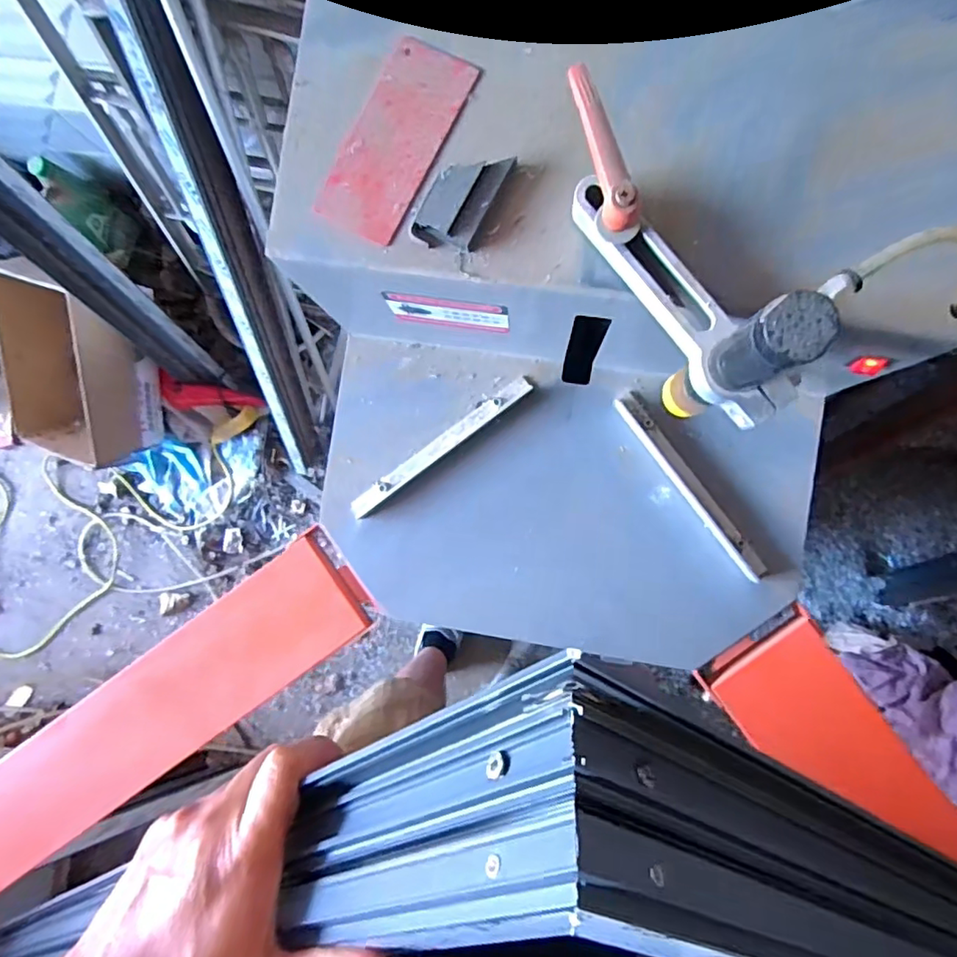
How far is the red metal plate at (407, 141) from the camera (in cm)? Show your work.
Opposite edges: (443, 51), (345, 233)
Physical size ≈ 15.1 cm
Apparent size = sqrt((443 - 345)^2 + (233 - 51)^2) = 207 px
Focal length ≈ 580 px
Distance from the camera = focal length * physical size / apparent size = 580 * 15.1 / 207 = 42.3 cm
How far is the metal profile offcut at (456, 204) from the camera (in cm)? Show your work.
Opposite edges: (412, 235), (515, 159)
Physical size ≈ 9.1 cm
Apparent size = sqrt((515 - 412)^2 + (235 - 159)^2) = 128 px
Distance from the camera = focal length * physical size / apparent size = 580 * 9.1 / 128 = 41.2 cm
